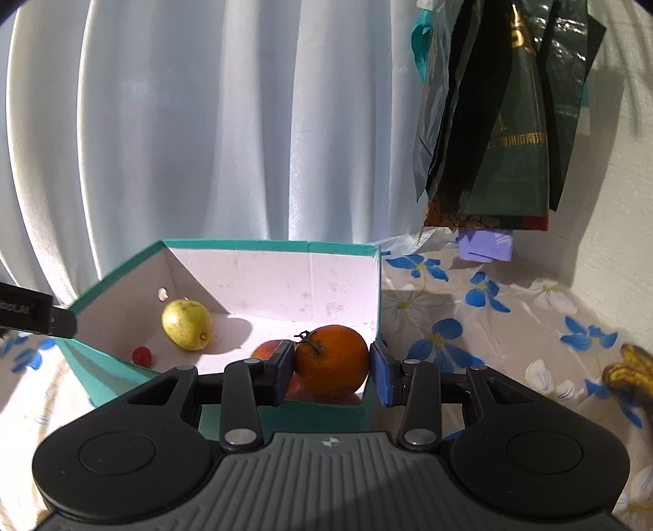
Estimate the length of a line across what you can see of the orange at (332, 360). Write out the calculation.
Actual size: about 3.1 cm
Edge pixels: (332, 325), (332, 398)
Apparent size = 398 - 325 = 73 px
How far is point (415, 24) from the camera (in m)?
0.33
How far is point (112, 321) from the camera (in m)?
0.28
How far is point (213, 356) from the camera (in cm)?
32.3
